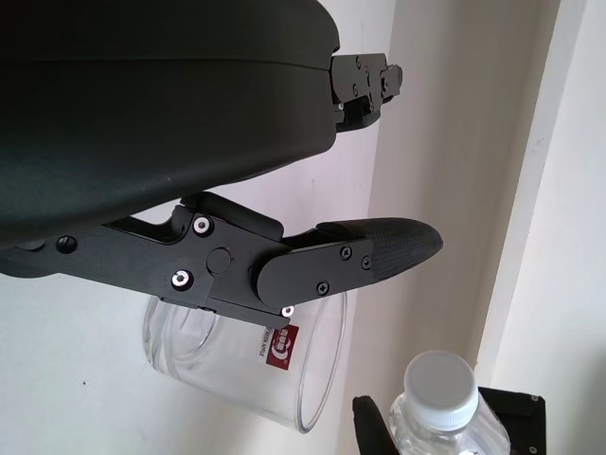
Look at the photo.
Operator: Give me the range from the camera to pixel (390, 184). (Unit: mm) Reply in plain English.
Robot: Seen from the camera, pixel (390, 184) lies at a depth of 566 mm.
Operator: Can you tell how far pixel (464, 75) is from the camera? (Unit: mm) Reply in plain English.
Robot: The estimated depth of pixel (464, 75) from the camera is 508 mm.
Operator: Figure out whether pixel (349, 40) or pixel (533, 302) is nearer the camera. Reply in plain English.
Robot: Comparing how far pixel (533, 302) and pixel (349, 40) are from the camera, the nearer is pixel (349, 40).
Operator: Pixel (465, 100) is how far from the camera? (Unit: mm) Reply in plain English.
Robot: The depth of pixel (465, 100) is 511 mm.
Operator: What's the spatial distance between pixel (349, 40) and pixel (465, 100)? (Unit: mm) Reply in plain English.
Robot: Pixel (349, 40) and pixel (465, 100) are 203 mm apart.
Operator: I want to know how far pixel (532, 349) is from the camera. (Unit: mm) Reply in plain English.
Robot: Pixel (532, 349) appears at a camera distance of 534 mm.
Operator: Quick one: depth of pixel (347, 204)? (Unit: mm) Reply in plain English.
Robot: Looking through the camera, pixel (347, 204) is about 489 mm away.
